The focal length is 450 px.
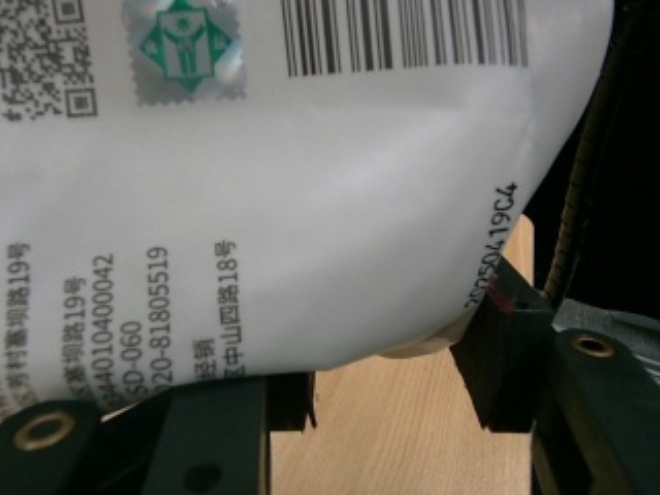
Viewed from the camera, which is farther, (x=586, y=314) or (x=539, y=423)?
(x=586, y=314)

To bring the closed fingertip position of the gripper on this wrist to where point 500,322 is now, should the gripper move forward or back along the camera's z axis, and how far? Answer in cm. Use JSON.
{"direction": "back", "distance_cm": 4.0}

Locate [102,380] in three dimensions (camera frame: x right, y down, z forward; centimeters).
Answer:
(-3.1, 1.8, 6.1)

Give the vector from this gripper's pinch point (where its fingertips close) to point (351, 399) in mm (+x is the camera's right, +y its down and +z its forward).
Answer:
(-1, 65, 101)

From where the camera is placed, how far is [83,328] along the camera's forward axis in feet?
0.20

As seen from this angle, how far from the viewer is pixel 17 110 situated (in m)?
0.06

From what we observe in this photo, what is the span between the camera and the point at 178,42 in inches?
2.22

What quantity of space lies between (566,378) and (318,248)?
4.2 cm

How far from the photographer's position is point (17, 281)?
0.191 ft

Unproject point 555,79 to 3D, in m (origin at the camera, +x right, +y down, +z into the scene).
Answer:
(0.031, -0.023, 0.061)

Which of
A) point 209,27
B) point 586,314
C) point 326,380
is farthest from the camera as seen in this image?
point 586,314

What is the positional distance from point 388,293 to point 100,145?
0.142 feet

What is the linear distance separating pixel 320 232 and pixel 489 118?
2.8cm

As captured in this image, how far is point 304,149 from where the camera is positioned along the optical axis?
59mm

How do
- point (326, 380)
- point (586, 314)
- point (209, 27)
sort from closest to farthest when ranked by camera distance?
point (209, 27) < point (326, 380) < point (586, 314)

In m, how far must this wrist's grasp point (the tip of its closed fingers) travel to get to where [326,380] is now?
0.12

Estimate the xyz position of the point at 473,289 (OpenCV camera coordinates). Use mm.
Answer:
(23, 7, 71)

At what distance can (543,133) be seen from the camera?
0.06 m

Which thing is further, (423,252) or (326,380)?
(326,380)

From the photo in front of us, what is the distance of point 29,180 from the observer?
0.06 meters

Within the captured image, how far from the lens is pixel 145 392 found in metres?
0.06

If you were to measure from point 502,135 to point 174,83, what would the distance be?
0.04m

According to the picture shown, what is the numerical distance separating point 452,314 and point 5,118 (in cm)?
6.8

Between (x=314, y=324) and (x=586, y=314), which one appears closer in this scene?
(x=314, y=324)

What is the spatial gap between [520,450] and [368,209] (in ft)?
0.62

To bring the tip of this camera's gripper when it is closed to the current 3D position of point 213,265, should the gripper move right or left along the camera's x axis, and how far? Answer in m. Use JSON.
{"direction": "left", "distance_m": 0.027}

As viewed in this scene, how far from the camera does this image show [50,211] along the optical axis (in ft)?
0.19
